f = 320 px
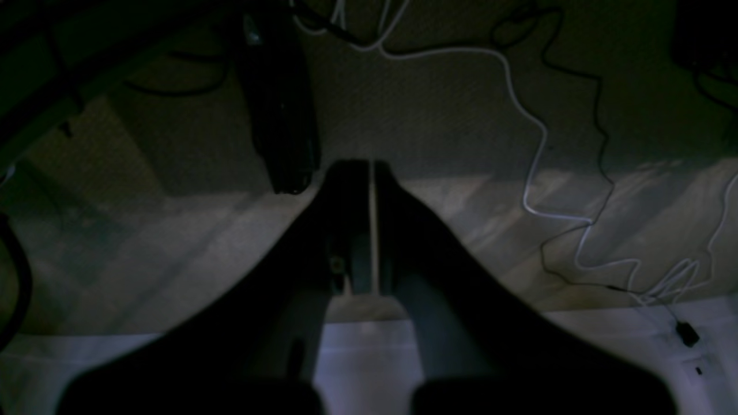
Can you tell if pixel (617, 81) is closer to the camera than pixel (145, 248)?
yes
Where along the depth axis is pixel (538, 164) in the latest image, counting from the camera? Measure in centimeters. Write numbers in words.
seventy-four centimetres
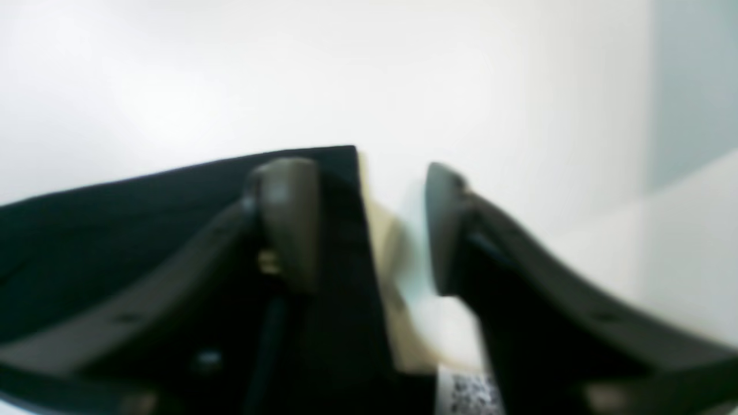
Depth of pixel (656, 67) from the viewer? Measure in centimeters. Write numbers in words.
eleven centimetres
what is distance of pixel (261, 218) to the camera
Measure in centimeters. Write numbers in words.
eight centimetres
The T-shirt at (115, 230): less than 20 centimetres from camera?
yes
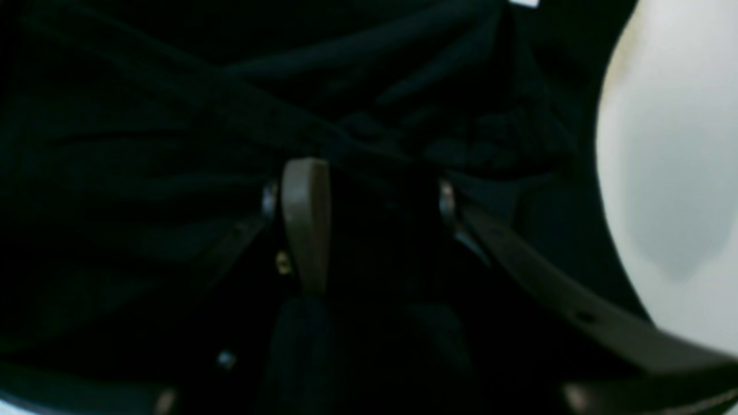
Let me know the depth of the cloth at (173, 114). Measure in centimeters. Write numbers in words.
twelve centimetres
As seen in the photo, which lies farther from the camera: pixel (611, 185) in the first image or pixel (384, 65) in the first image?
pixel (611, 185) in the first image
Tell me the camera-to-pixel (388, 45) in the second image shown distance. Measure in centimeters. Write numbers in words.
eleven centimetres
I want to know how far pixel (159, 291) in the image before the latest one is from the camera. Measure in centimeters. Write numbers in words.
six centimetres
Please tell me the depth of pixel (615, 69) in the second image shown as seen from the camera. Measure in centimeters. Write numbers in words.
eleven centimetres
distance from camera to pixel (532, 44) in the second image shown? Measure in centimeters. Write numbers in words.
eleven centimetres
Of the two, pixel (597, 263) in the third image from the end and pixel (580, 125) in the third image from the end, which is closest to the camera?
pixel (580, 125) in the third image from the end
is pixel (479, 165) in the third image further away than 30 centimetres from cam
no
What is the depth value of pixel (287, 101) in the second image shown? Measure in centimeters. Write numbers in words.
eleven centimetres
